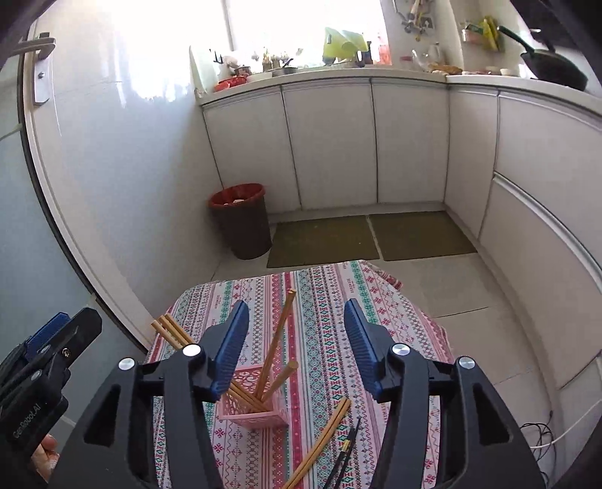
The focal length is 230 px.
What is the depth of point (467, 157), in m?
0.773
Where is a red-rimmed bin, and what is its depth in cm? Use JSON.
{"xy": [237, 207], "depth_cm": 93.0}
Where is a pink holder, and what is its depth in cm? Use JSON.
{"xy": [230, 410], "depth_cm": 24.3}
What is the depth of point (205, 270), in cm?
96.7
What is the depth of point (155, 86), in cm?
57.3
